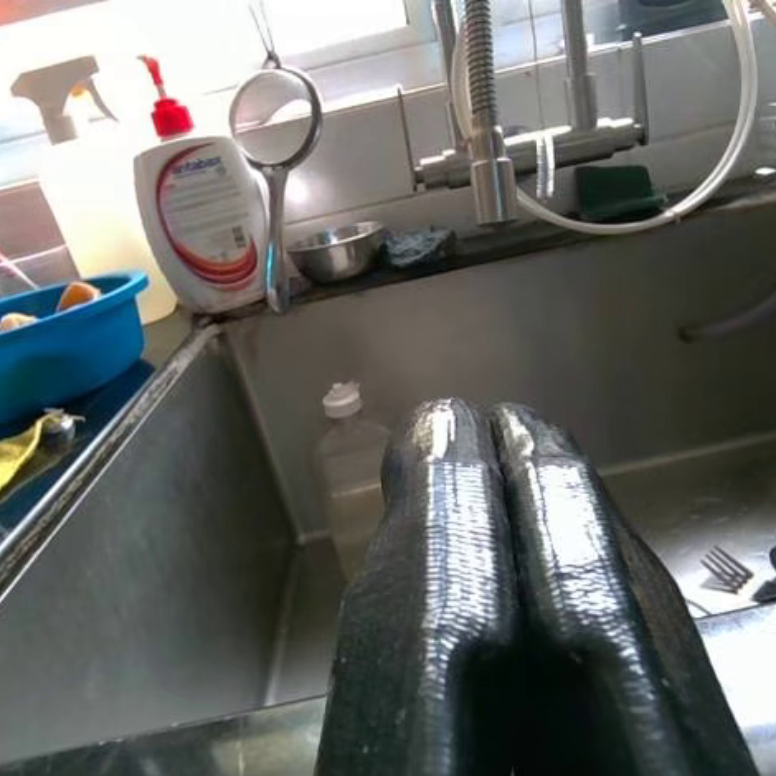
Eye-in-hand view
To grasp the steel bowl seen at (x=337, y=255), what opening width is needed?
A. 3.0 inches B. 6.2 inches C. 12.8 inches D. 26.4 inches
A
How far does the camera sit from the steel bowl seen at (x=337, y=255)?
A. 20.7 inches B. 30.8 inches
A
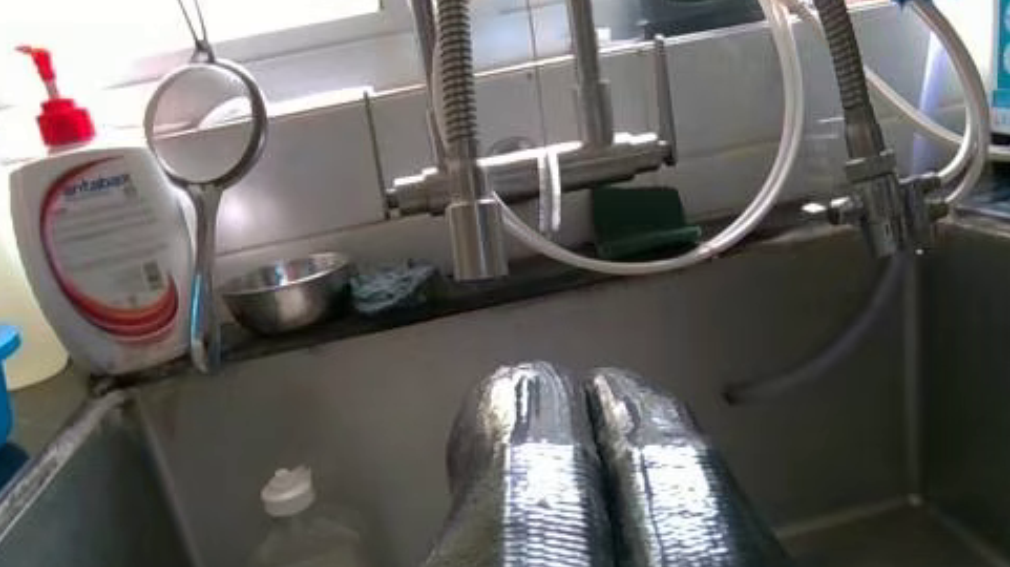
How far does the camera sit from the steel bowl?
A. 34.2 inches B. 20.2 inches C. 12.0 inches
B
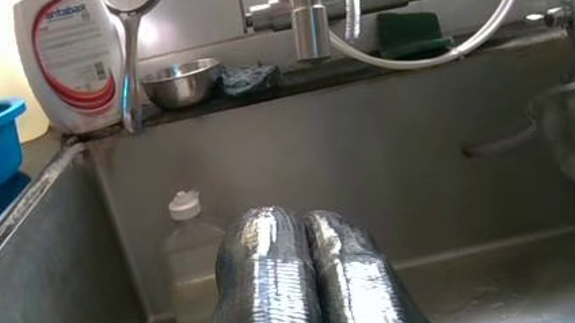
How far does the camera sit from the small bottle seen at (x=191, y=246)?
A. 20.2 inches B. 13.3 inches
A
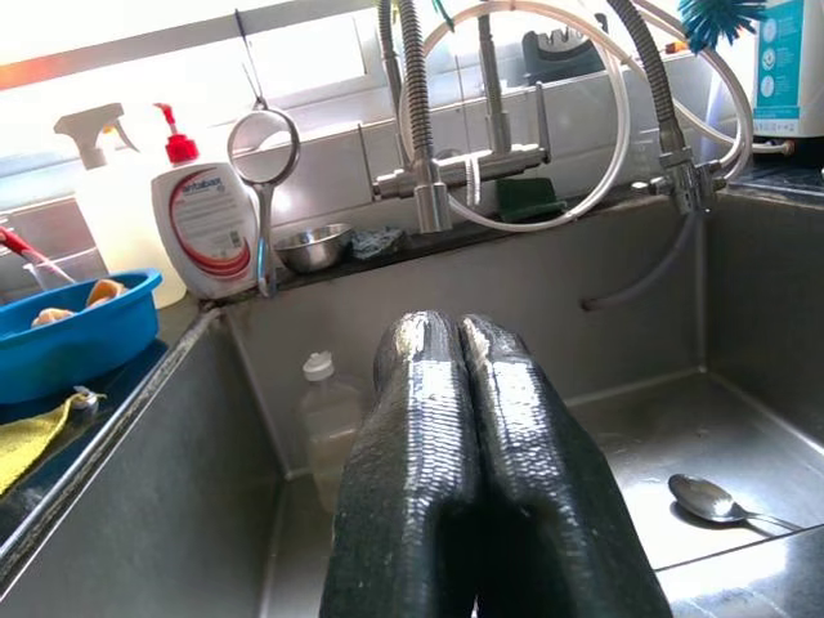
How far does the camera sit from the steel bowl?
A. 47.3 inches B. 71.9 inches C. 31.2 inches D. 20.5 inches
D
